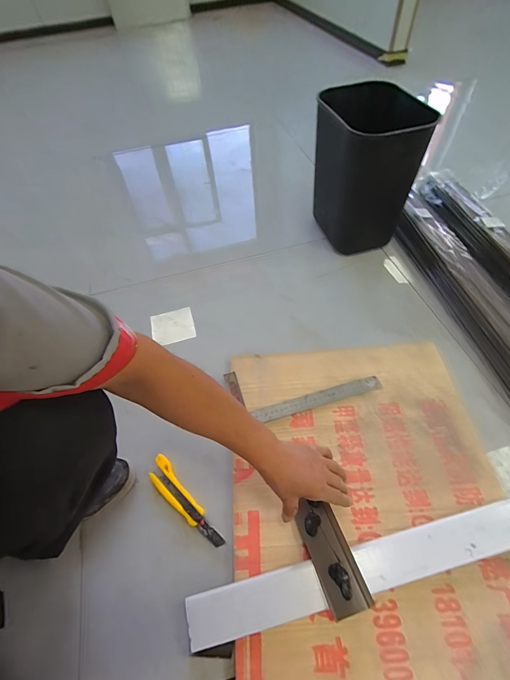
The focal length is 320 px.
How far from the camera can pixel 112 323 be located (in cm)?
27.3

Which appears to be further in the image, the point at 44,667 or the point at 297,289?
the point at 297,289

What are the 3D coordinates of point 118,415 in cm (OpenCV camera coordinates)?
(-27.6, 15.4, 64.8)

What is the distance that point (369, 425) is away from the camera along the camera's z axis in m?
0.606

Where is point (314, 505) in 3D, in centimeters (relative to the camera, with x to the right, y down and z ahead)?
(9.6, 26.7, 51.6)

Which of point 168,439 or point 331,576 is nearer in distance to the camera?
point 331,576

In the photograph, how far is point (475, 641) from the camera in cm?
42.8

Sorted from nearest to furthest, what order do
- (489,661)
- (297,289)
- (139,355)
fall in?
(139,355)
(489,661)
(297,289)

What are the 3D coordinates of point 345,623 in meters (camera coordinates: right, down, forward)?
(0.126, 0.396, 0.446)

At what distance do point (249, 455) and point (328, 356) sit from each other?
34.2cm

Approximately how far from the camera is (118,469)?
22.41 inches

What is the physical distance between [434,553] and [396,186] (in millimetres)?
721

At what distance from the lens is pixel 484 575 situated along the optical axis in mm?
464

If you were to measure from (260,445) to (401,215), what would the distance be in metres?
0.707

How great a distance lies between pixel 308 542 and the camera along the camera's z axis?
0.488m

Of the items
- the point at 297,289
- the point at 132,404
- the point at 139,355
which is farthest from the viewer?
the point at 297,289

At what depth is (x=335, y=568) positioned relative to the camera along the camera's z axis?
1.510 feet

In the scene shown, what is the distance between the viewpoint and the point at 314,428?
60.5 centimetres

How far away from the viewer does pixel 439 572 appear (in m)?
0.458

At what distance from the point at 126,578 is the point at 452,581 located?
1.605 ft

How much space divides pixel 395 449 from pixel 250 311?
444 mm

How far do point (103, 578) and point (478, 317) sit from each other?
865mm

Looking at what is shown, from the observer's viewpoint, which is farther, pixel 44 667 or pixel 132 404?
pixel 132 404
